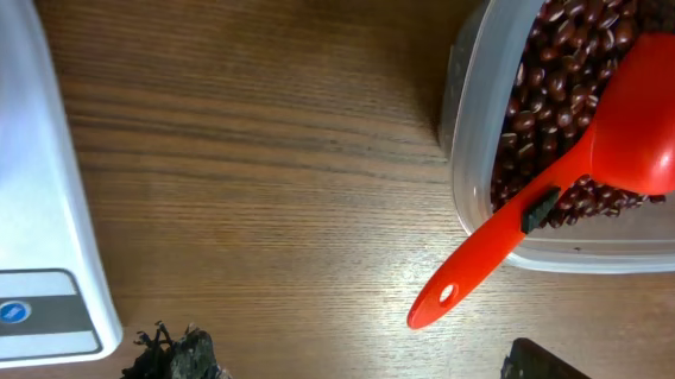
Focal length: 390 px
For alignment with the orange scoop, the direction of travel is right.
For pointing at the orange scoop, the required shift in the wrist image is up.
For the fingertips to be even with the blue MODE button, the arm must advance 62 mm.
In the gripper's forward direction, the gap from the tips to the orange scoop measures 58 mm.
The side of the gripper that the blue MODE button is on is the left.
